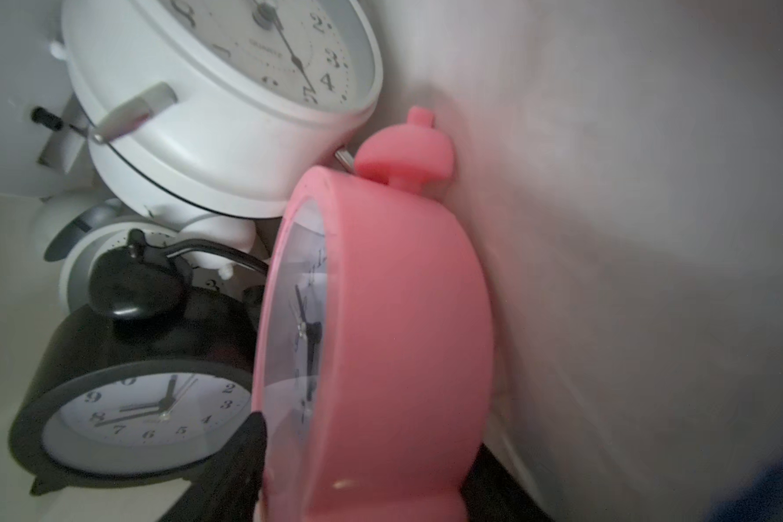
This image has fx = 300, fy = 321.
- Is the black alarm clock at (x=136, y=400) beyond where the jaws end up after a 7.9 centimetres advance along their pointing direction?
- nope
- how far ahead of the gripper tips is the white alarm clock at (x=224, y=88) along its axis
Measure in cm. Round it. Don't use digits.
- four centimetres
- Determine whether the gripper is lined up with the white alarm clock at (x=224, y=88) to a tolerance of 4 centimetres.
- nope
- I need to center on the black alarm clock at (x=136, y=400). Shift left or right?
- left
